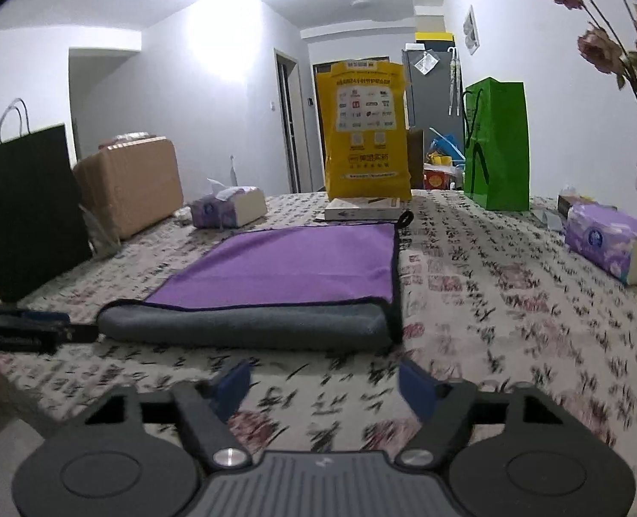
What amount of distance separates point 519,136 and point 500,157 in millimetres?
64

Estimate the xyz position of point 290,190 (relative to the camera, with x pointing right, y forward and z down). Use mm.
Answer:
(-349, 3868, -846)

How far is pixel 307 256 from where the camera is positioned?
1.321 feet

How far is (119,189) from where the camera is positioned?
62.7cm

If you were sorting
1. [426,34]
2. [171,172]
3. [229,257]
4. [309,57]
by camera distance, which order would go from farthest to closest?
[309,57], [426,34], [171,172], [229,257]

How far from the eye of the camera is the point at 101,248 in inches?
22.56

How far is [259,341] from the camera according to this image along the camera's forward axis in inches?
9.29

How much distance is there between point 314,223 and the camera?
1.860 ft

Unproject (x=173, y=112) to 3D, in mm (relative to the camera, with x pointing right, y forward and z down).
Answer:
(-1555, 2922, -1606)

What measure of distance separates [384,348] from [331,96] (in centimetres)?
54.8

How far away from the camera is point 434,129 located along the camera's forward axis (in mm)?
2685

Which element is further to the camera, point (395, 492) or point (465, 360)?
point (465, 360)

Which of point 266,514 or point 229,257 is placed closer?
point 266,514

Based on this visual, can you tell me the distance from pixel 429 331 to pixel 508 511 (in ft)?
0.69

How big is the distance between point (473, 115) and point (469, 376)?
0.61 meters

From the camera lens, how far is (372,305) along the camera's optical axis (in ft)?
0.82

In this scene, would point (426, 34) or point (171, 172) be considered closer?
point (171, 172)

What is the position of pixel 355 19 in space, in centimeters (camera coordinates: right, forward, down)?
(49.6, 360.2, -347.5)

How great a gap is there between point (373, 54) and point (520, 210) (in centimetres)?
465.1

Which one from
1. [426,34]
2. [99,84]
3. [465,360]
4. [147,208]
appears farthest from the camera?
[99,84]

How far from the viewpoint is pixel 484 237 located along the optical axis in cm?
42.2

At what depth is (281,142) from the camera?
358.6 cm

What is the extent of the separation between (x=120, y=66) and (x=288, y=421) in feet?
14.24
